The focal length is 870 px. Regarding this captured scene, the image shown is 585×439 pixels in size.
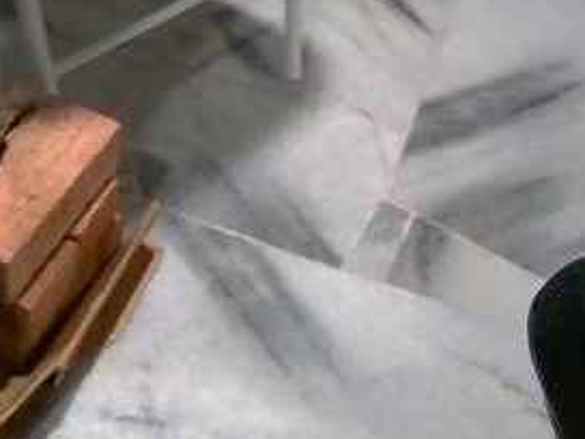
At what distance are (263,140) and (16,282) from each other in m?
0.461

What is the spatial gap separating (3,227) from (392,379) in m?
0.437

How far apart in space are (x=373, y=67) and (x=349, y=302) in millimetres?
408

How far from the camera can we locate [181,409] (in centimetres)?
86.2

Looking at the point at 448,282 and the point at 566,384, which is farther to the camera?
the point at 448,282

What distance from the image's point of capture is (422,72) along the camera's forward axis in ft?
4.140

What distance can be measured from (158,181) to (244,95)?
0.197m

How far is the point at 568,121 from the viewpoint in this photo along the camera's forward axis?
1.246 meters

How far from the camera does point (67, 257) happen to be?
2.643 feet

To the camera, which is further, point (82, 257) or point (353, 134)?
point (353, 134)

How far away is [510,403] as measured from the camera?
3.080ft

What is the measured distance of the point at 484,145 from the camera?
3.888ft

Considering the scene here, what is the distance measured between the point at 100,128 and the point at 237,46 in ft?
1.464

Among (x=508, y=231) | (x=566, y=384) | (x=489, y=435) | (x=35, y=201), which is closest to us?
(x=566, y=384)

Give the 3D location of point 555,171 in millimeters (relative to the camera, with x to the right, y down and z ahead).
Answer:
(336, -61, 1177)

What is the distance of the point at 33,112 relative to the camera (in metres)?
0.817

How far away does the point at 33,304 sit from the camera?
0.766 metres

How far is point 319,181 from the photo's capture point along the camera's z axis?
108.9 cm

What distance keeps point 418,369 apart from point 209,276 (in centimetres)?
24.6

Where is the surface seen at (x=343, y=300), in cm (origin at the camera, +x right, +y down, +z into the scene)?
(5.4, 9.0, 98.2)

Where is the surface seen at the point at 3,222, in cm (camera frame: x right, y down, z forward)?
(-25.0, 0.3, 73.2)

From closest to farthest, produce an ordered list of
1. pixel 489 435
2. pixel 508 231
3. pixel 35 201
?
pixel 35 201 < pixel 489 435 < pixel 508 231
